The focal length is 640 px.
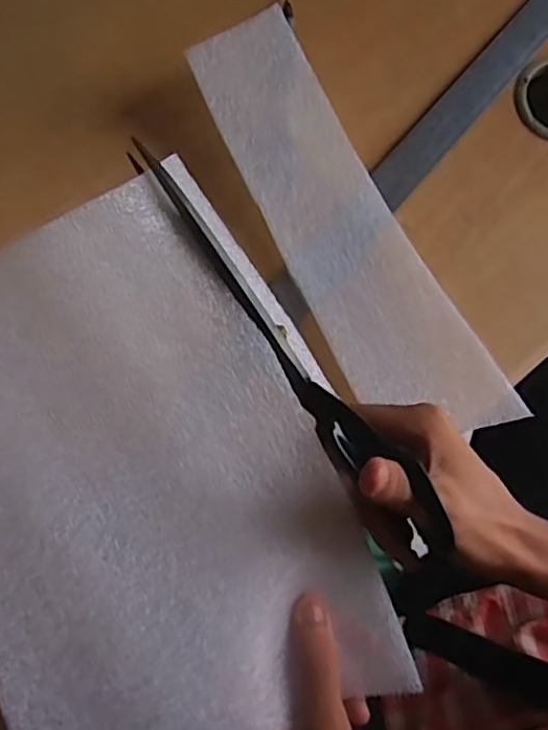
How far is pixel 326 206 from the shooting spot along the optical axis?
41.3cm

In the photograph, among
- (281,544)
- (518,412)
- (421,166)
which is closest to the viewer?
(281,544)

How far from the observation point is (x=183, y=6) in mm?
450

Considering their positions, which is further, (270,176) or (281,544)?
(270,176)

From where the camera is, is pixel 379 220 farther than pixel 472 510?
Yes

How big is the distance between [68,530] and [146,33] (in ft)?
1.139

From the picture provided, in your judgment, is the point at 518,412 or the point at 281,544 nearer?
the point at 281,544

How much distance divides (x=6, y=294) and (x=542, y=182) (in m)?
0.347

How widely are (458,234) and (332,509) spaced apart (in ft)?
0.696

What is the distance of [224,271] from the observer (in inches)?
12.35

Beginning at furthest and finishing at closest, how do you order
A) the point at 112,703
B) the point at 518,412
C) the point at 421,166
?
the point at 421,166, the point at 518,412, the point at 112,703

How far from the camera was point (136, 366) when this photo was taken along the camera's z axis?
0.306 metres

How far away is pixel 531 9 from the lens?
0.442 m

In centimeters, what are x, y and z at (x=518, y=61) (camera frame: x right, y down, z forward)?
(17.0, -21.1, 43.3)

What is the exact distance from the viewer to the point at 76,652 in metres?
0.285

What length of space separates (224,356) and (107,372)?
0.183ft

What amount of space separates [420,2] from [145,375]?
34.8cm

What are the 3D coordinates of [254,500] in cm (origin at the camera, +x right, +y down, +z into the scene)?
(-0.9, 6.5, 31.3)

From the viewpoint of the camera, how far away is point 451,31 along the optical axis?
44.5 centimetres

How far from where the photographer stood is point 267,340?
1.039 ft

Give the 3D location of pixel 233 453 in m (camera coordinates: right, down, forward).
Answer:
(-0.019, 0.042, 0.314)

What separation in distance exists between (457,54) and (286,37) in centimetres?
12.8

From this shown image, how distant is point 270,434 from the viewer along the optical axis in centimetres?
31.7
